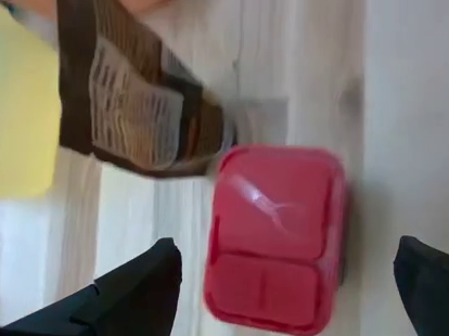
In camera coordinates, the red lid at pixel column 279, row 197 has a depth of 0.124 m.
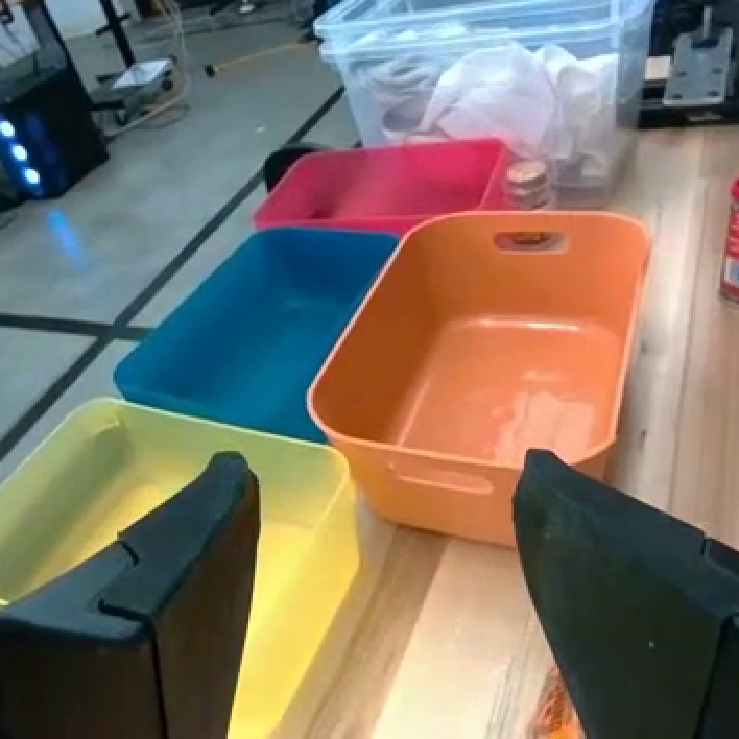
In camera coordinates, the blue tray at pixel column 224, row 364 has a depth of 0.497 m.
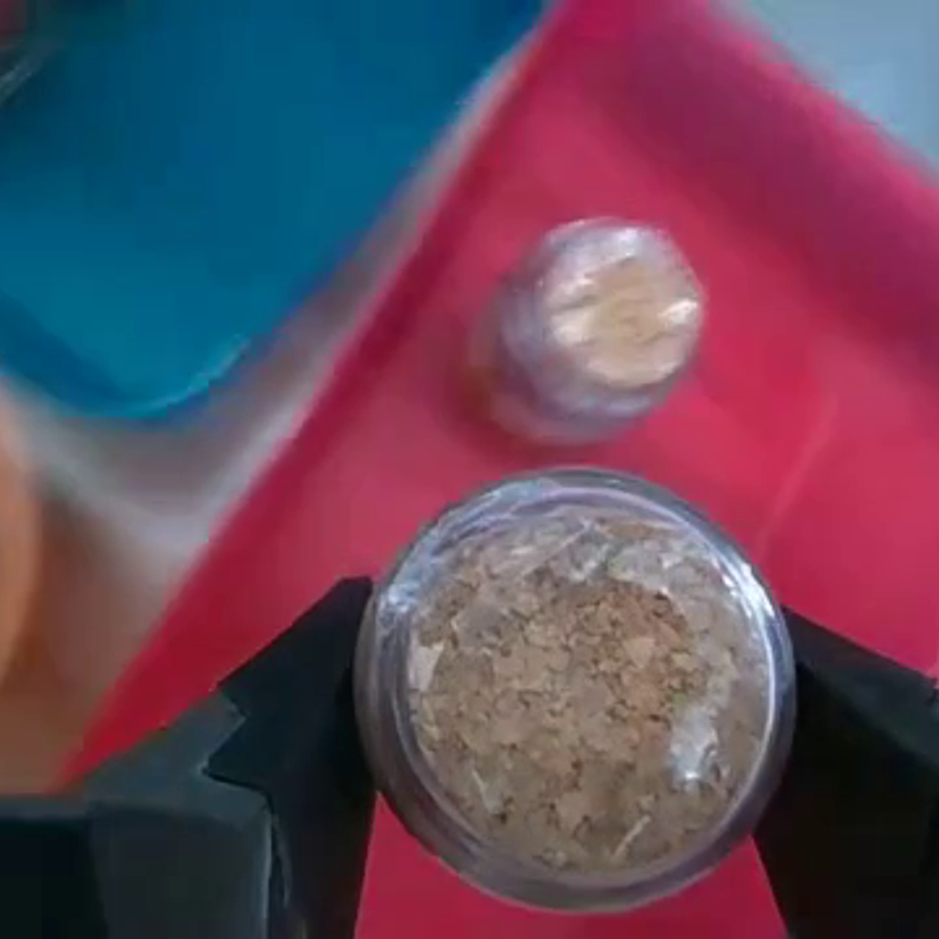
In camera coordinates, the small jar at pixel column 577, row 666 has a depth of 0.074 m.
